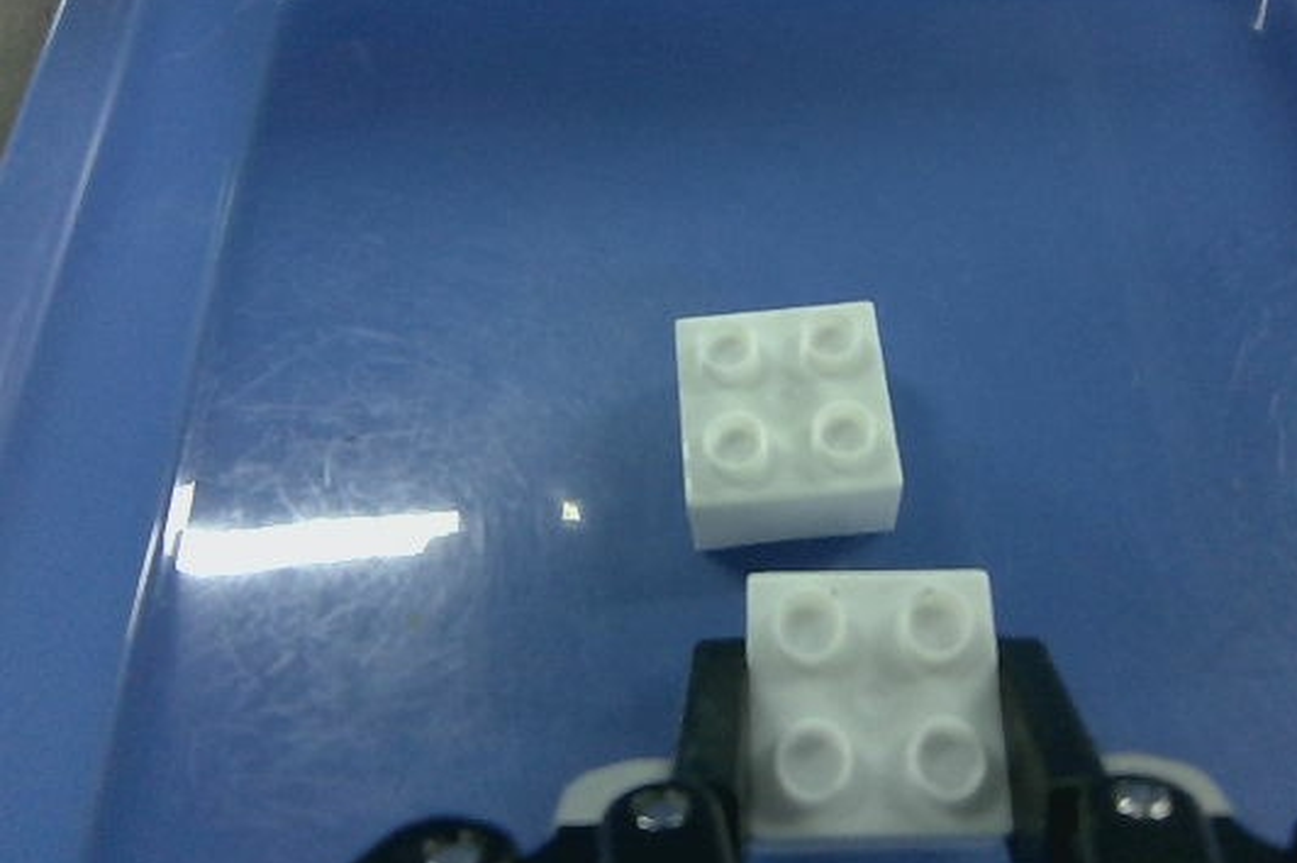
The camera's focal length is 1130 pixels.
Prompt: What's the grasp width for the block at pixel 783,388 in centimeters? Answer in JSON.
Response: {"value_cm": 3.1}

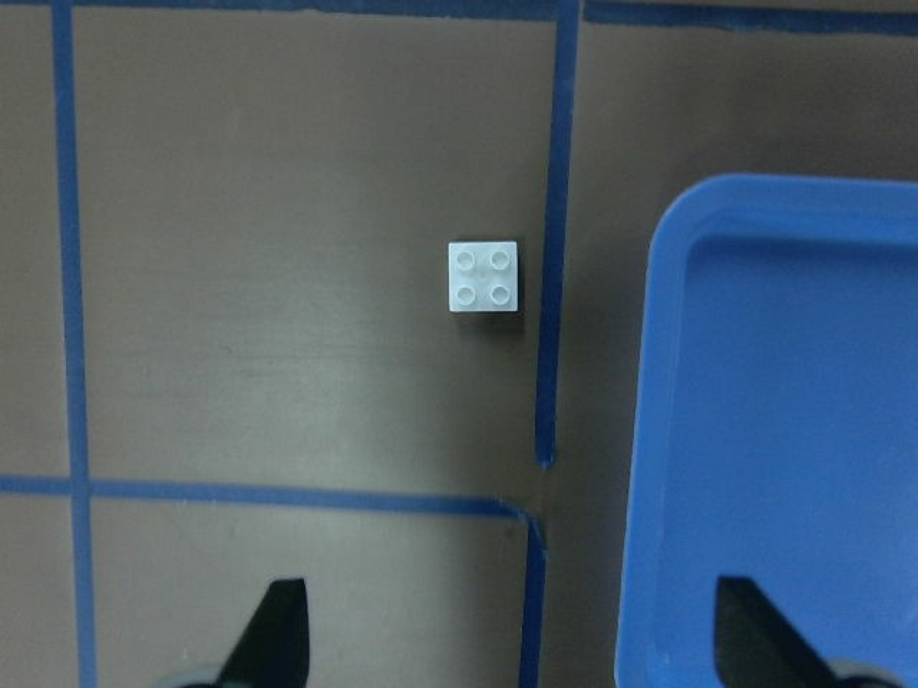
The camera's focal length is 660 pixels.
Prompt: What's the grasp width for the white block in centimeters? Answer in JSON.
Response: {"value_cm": 3.2}

